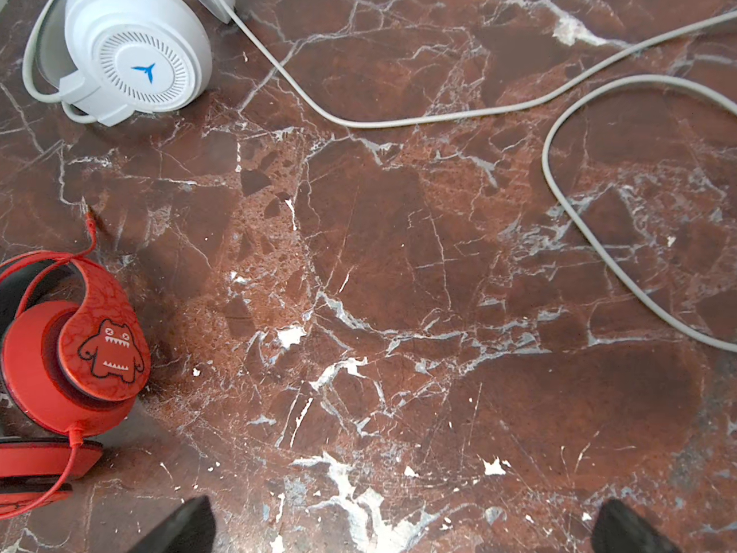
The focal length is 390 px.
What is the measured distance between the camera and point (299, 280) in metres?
0.293

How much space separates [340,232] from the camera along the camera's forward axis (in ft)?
0.966

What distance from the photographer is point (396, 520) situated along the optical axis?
0.736 feet

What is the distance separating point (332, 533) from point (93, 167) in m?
0.379

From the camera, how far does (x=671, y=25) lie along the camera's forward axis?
0.261 meters

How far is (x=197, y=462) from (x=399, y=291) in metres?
0.178

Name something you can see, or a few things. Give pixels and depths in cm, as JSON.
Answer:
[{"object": "blue three-pointed emblem", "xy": [144, 70], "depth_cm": 33.0}, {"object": "toothed monster", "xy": [109, 349], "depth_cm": 26.2}]

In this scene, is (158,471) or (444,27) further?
(444,27)

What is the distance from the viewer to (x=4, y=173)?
17.23 inches

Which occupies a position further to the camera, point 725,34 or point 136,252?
point 136,252

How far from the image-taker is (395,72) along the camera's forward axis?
12.70 inches

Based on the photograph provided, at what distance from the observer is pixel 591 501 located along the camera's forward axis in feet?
0.646

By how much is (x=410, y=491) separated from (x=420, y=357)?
7.5 cm

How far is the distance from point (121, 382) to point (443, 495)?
0.700 feet

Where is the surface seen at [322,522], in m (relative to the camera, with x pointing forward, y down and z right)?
(0.237, 0.143, -0.028)

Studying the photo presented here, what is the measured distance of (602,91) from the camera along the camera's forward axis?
26.1 cm

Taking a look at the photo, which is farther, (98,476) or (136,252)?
(136,252)

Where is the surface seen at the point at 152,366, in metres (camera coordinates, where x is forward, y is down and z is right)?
(0.310, 0.065, -0.164)
